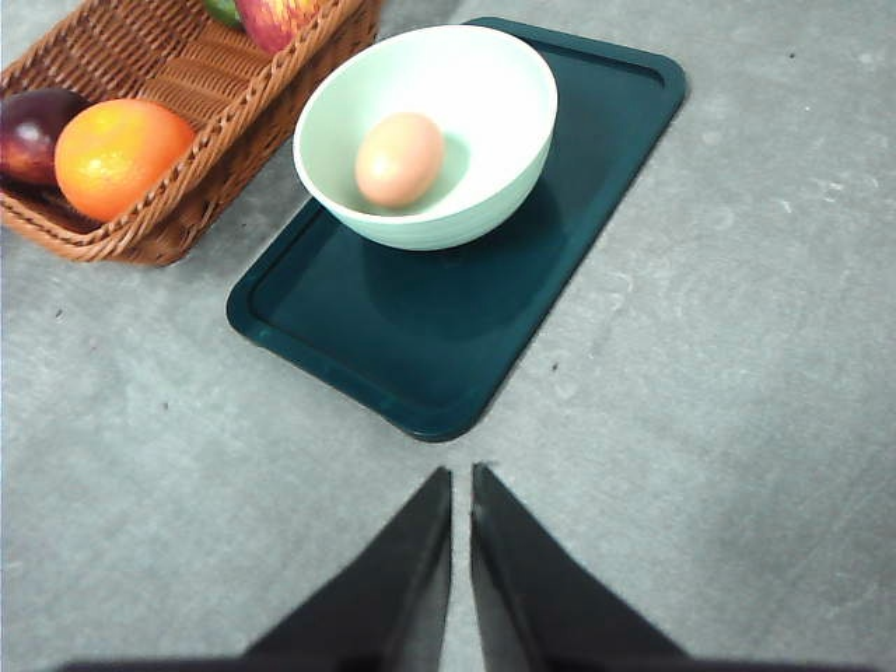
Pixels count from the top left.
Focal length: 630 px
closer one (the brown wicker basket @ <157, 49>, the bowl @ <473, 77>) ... bowl
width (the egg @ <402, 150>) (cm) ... 4.4
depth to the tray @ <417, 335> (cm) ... 32.1
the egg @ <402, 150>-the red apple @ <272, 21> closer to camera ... egg
